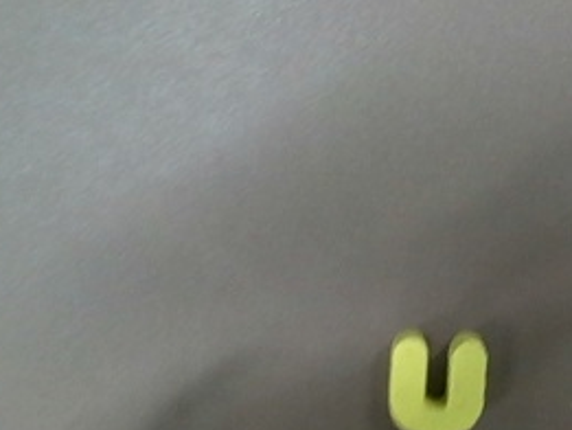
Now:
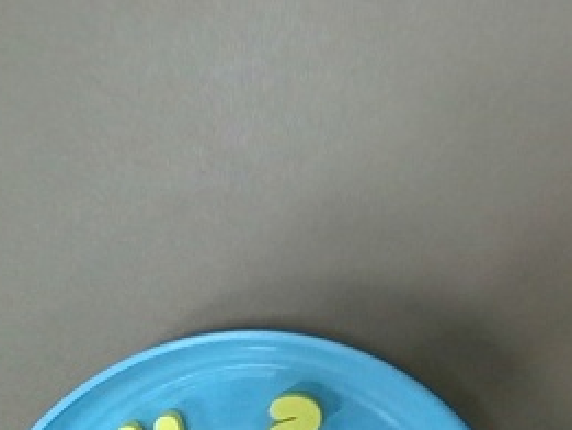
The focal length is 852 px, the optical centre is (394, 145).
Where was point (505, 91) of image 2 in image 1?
out of view
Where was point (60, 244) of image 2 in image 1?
out of view
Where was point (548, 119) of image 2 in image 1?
out of view
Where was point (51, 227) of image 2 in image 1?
out of view
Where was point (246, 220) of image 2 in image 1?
out of view
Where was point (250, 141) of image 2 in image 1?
out of view
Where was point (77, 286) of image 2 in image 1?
out of view
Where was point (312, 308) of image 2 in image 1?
out of view
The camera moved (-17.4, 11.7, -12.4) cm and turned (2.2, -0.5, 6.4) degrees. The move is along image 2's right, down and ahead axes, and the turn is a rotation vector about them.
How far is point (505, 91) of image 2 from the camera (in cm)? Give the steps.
In image 1: out of view, so can't triangulate
Depth ≈ 32.5 cm
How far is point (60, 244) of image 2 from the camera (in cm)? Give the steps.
In image 1: out of view, so can't triangulate
Depth ≈ 31.3 cm
